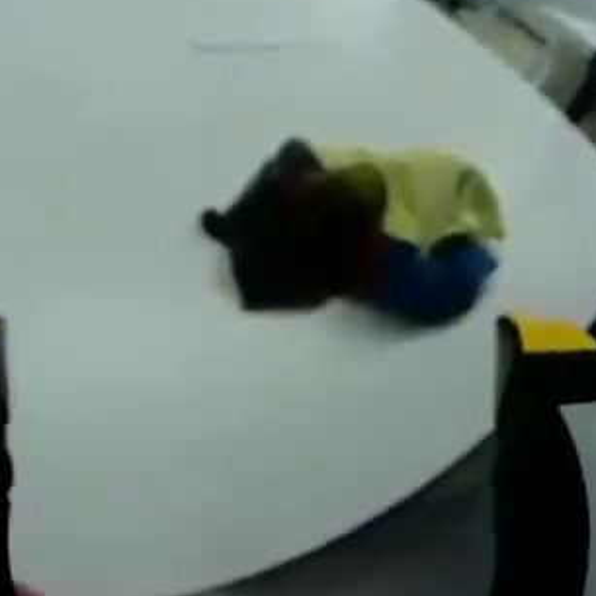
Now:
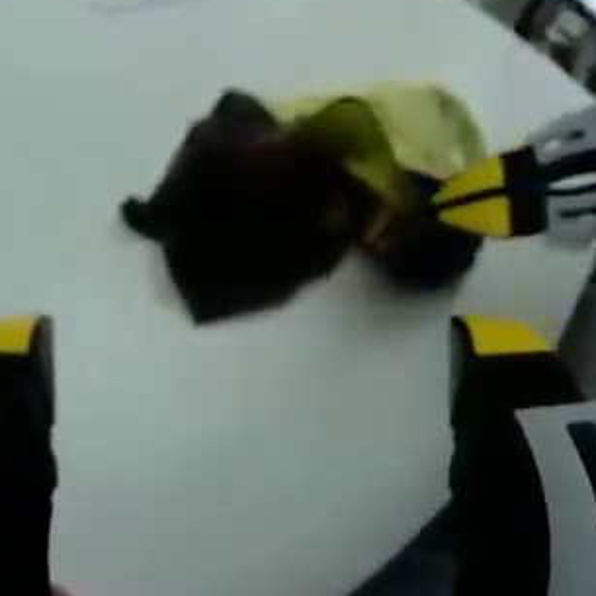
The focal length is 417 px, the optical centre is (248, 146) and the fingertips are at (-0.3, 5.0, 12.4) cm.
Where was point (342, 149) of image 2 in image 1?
[373, 198]
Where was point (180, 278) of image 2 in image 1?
[240, 277]
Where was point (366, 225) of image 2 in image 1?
[387, 257]
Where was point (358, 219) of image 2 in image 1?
[388, 254]
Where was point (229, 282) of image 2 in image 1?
[284, 285]
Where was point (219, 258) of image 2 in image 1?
[275, 265]
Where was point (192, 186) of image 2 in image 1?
[259, 207]
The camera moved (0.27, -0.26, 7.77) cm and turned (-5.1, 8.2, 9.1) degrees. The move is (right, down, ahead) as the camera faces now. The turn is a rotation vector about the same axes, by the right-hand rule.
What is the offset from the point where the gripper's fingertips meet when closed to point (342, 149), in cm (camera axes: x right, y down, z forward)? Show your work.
Match in image 1: (373, 198)
Lens distortion: too large to triangulate
Estimated depth ≈ 23.6 cm
Right of the camera = (x - centre x) * depth / focal length = (342 - 248) * 23.6 / 417 = 5.3 cm
Down from the camera = (y - centre y) * depth / focal length = (149 - 146) * 23.6 / 417 = 0.2 cm
From the fingertips = (right, down, depth) - fingertips = (5.3, 0.2, 23.6) - (-0.3, 5.0, 12.4) = (5.6, -4.8, 11.2) cm
Would the fingertips close on that exact spot? no
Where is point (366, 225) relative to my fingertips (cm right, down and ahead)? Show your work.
Match in image 1: (387, 257)
Lens distortion: too large to triangulate
Estimated depth ≈ 24.0 cm
Right of the camera ≈ 7.1 cm
Down from the camera ≈ 4.7 cm
From the fingertips = (right, down, depth) - fingertips = (7.1, 4.7, 24.0) - (-0.3, 5.0, 12.4) = (7.4, -0.3, 11.6) cm
Would the fingertips close on that exact spot? no
